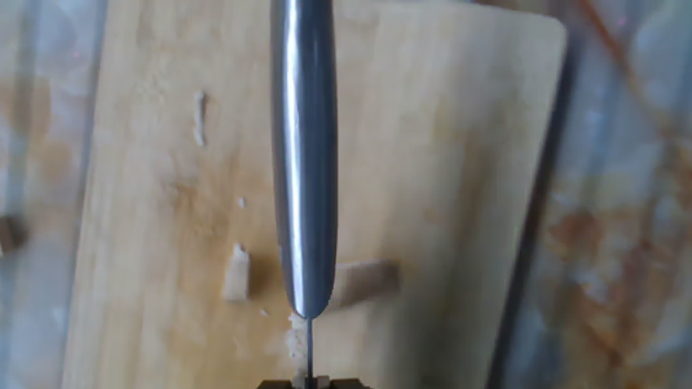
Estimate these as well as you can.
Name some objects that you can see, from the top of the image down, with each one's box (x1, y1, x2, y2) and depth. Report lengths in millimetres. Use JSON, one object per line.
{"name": "small beige food piece", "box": [194, 90, 207, 147], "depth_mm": 308}
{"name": "small beige food piece", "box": [221, 244, 251, 302], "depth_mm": 304}

